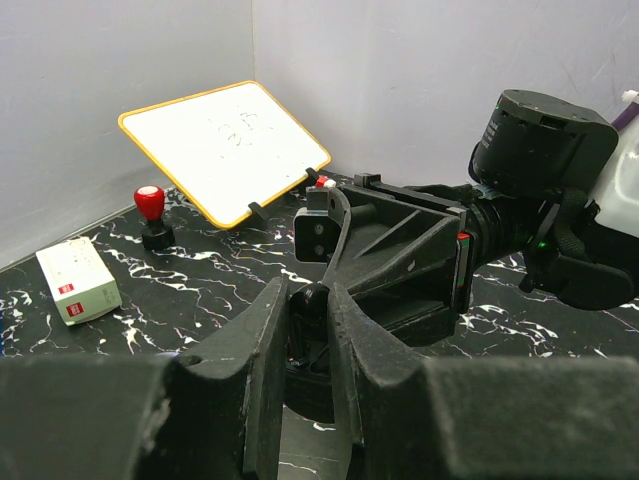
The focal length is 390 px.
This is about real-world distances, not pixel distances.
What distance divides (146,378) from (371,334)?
2.65 inches

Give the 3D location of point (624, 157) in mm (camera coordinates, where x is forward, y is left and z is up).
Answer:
(231, -187, 51)

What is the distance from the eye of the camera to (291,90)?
0.744 meters

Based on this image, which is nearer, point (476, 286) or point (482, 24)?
point (476, 286)

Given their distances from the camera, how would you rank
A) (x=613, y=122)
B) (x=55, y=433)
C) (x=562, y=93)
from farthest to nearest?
(x=562, y=93) > (x=613, y=122) > (x=55, y=433)

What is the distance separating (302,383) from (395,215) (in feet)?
0.372

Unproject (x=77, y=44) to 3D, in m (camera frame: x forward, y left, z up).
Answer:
(0.494, 0.300, 0.253)

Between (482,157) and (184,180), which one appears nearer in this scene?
(482,157)

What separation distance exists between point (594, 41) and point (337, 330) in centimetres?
58.6

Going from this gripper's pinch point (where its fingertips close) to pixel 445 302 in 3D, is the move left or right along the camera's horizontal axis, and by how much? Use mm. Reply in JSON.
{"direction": "right", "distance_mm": 75}

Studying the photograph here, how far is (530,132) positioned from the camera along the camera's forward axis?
23.1cm

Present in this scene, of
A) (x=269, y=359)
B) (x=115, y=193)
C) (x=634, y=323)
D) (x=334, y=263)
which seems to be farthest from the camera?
(x=115, y=193)

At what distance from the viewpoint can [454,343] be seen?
38.5cm

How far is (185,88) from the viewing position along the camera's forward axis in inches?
25.82

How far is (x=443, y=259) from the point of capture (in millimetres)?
200

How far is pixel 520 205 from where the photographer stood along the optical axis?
0.272 metres

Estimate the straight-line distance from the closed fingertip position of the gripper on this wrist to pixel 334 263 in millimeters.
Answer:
42

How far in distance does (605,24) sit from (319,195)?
17.69 inches

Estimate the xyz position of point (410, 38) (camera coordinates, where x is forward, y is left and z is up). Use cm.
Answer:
(59.2, -15.0, 31.0)

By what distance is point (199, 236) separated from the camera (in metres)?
0.533

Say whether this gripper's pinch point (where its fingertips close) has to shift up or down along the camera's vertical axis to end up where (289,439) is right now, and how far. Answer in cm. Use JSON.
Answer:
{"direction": "down", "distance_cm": 13.2}

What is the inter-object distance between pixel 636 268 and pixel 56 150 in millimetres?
622

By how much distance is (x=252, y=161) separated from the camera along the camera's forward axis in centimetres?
59.2

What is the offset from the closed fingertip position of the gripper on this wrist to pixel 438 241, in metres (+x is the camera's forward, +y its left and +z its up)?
(0.045, -0.065, 0.019)

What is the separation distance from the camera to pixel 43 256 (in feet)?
1.399

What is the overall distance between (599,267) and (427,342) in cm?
12.9

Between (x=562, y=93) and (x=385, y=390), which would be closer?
(x=385, y=390)
